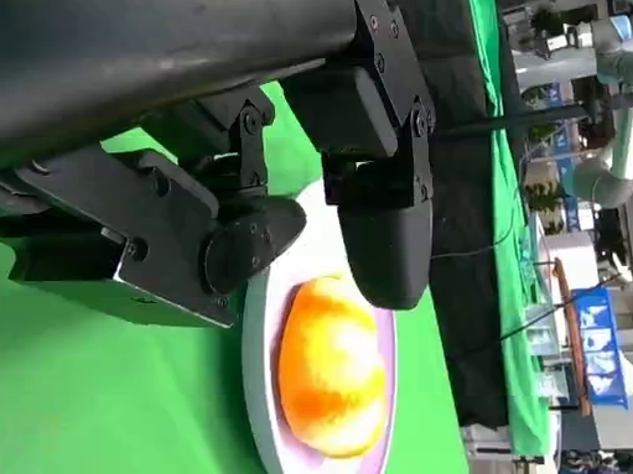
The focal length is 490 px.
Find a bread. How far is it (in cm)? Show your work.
Pixel: (332, 375)
Endpoints: (279, 369), (383, 365)
Size in the image = sqrt((383 - 279)^2 + (369 - 365)^2) = 104 px
Actual size: about 5.6 cm
Depth = focal length * actual size / size in the image = 490 * 5.6 / 104 = 26.4 cm
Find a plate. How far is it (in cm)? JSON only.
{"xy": [316, 256], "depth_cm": 32.1}
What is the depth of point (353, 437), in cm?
25.3
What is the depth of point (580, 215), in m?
5.04
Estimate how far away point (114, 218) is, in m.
0.08
